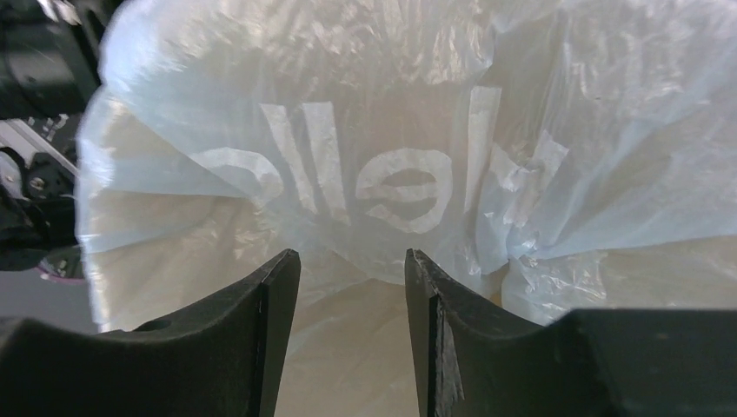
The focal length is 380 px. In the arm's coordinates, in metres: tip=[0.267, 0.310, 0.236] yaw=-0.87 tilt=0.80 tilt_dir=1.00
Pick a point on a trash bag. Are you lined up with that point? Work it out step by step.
Trash bag: at (492, 134)
Where the gripper would land if it went straight down: (366, 244)
Offset right in the picture: about 0.053 m
Offset up in the picture: about 0.047 m
Picture right, in the arm's axes = (cos(yaw), sin(yaw)) = (cos(-0.87), sin(-0.87)) = (0.645, -0.764)
Picture up, in the arm's axes = (-sin(yaw), cos(yaw)) = (0.764, 0.645)
Move = offset right * picture right + offset up * picture up = 0.053 * (0.645, -0.764) + 0.047 * (0.764, 0.645) = (0.070, -0.010) m
New position = tip + move = (0.267, 0.310) + (0.070, -0.010) = (0.337, 0.300) m
Length of the move = sqrt(0.070^2 + (-0.010)^2) = 0.071 m
Lined up (within 0.02 m)? 0.071 >= 0.02, so no
